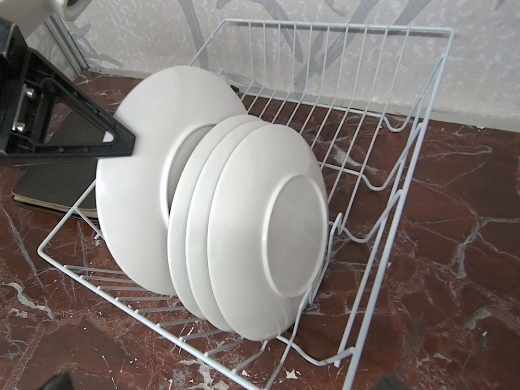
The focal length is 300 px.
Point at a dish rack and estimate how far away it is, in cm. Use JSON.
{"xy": [299, 69], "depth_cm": 54.2}
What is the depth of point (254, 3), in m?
0.50
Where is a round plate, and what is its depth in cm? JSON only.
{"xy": [182, 99], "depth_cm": 25.9}
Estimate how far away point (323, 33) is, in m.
0.48
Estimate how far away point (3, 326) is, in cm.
43.9
